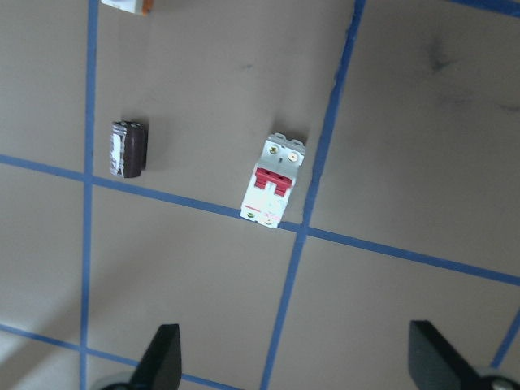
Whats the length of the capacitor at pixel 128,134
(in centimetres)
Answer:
5.4 centimetres
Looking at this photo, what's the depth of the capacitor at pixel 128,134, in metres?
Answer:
0.356 metres
